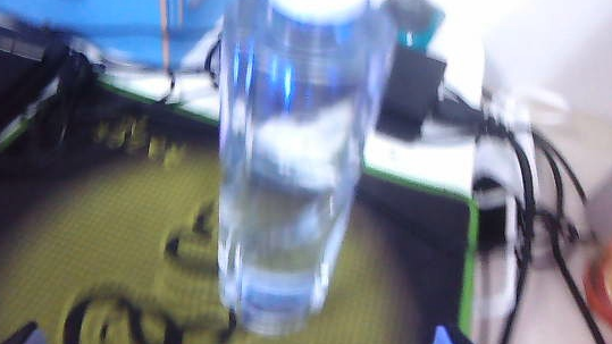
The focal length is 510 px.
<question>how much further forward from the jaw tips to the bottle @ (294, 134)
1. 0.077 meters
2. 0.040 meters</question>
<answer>1</answer>
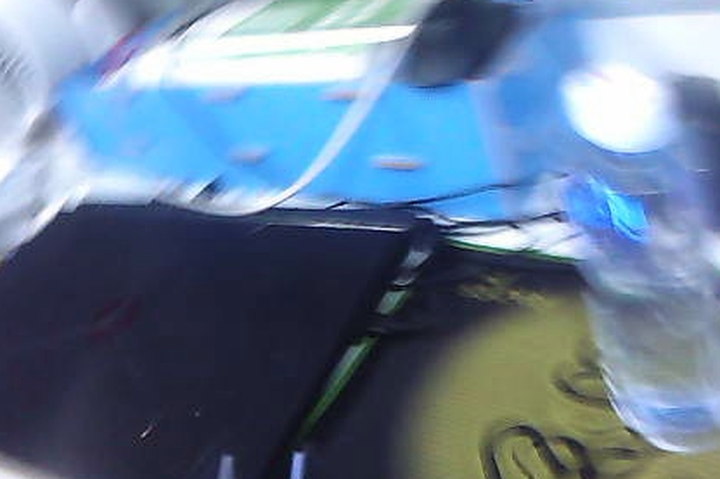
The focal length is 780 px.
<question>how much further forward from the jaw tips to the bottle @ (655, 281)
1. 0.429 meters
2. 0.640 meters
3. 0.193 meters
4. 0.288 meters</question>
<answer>3</answer>
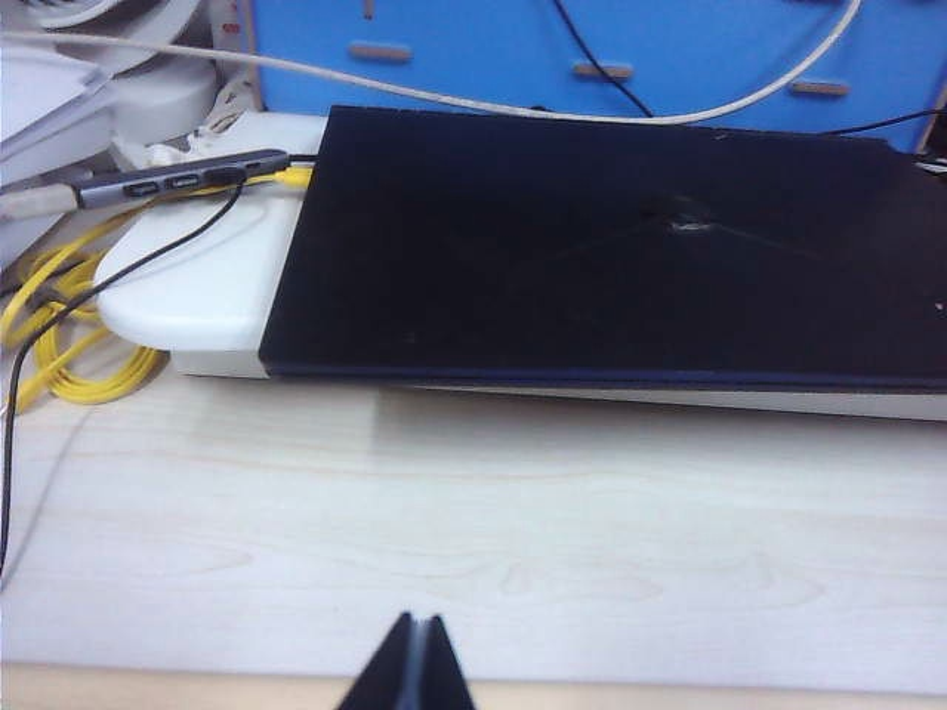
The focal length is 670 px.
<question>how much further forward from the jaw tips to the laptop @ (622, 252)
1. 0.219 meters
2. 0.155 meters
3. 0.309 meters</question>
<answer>1</answer>
